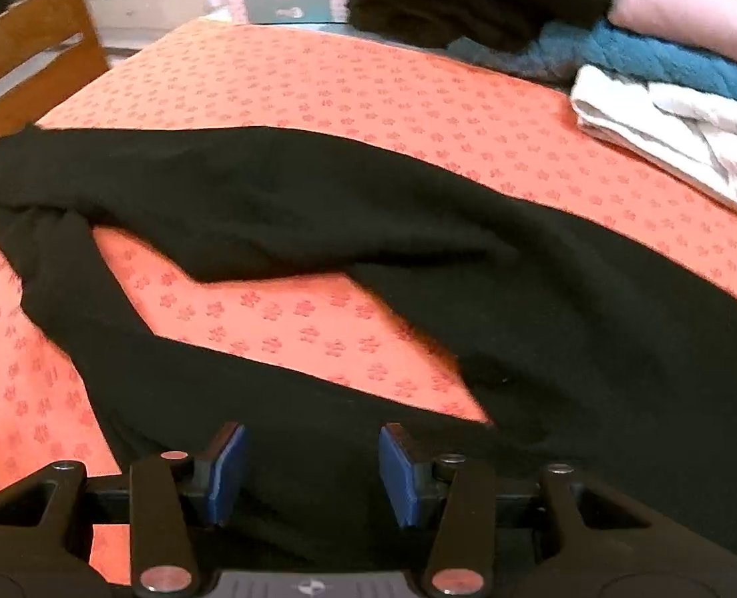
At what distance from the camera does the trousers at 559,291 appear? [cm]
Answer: Its depth is about 26.1 cm.
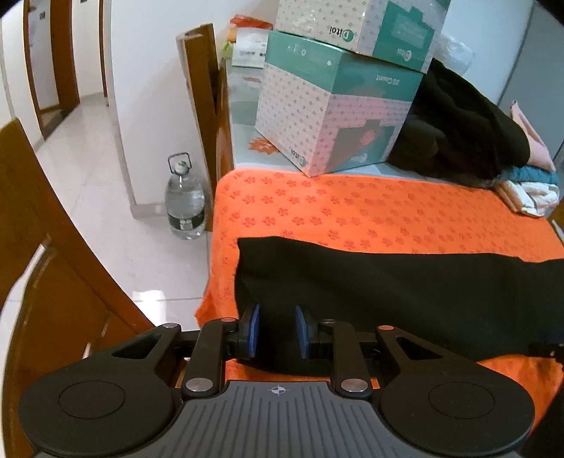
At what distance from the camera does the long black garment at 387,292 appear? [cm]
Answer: Its depth is about 19.4 cm.
